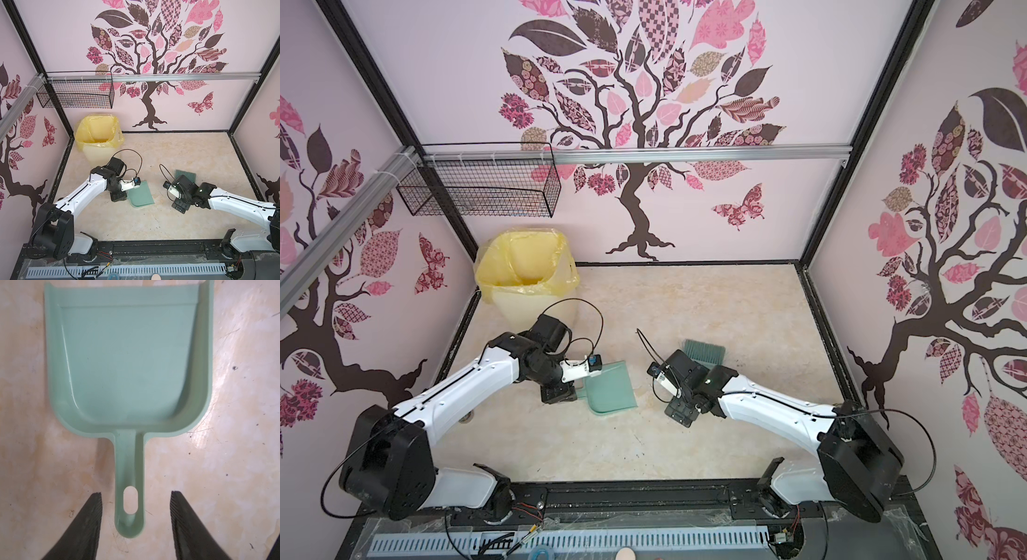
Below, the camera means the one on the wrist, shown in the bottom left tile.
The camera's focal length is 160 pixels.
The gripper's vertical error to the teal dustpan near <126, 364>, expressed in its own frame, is 5.8 centimetres up.
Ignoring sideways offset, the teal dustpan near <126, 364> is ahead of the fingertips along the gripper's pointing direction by 9.8 centimetres.
